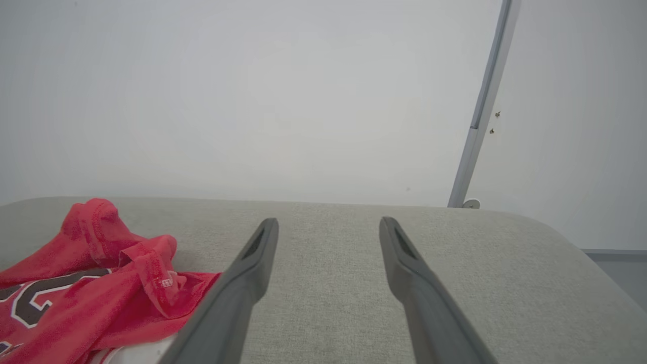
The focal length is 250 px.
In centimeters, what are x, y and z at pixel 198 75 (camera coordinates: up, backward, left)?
(21.2, -50.0, 24.8)

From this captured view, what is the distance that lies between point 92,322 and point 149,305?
1.73 inches

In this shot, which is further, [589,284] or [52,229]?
[52,229]

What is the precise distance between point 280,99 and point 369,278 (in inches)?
15.19

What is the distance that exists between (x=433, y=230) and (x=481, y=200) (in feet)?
1.26

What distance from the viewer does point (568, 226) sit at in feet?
2.32

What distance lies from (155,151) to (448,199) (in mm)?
714

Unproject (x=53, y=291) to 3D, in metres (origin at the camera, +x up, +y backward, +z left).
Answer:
(-0.101, -0.217, 0.246)

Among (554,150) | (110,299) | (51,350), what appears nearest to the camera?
(51,350)

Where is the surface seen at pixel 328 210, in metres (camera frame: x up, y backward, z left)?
(-0.051, -0.434, -0.010)

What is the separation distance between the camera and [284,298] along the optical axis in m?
0.27

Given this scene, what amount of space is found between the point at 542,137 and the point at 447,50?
0.35 m

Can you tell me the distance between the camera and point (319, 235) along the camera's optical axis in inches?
14.43

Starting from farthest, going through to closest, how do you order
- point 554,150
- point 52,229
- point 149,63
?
point 554,150, point 149,63, point 52,229

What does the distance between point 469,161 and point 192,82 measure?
0.65 metres

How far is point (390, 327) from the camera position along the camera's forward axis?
0.805 feet

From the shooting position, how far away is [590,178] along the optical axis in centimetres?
63.1

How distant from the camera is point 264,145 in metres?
0.57

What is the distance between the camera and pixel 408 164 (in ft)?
1.90

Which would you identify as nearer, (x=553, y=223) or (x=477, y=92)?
(x=477, y=92)

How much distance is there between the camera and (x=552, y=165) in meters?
0.62

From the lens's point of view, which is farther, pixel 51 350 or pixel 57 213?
pixel 57 213

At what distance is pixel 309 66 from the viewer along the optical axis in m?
0.49
